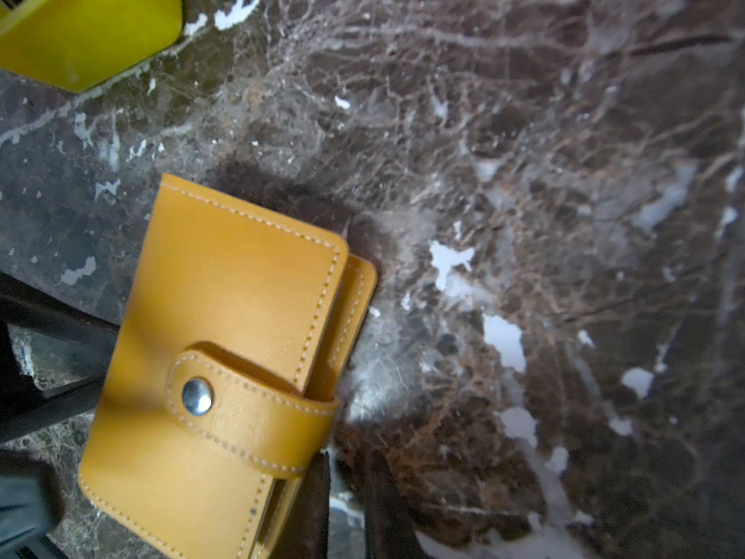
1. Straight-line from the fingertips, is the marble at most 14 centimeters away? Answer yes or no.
yes
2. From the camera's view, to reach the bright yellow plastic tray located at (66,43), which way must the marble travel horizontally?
left
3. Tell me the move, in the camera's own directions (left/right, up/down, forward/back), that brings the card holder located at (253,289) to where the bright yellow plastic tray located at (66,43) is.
left 7.9 centimeters, up 8.7 centimeters, forward 3.1 centimeters
